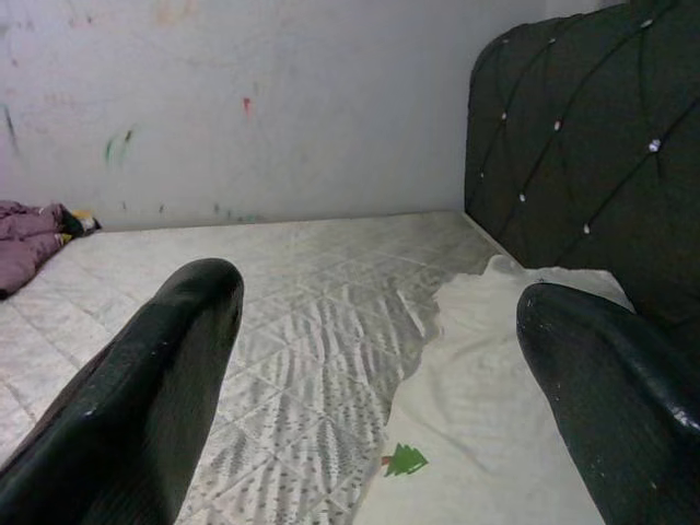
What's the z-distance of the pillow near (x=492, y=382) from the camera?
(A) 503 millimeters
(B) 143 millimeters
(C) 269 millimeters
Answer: (A) 503 millimeters
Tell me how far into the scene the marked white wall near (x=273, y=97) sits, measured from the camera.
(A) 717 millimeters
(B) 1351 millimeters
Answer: (B) 1351 millimeters
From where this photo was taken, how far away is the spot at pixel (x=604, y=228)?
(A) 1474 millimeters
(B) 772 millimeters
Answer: (B) 772 millimeters
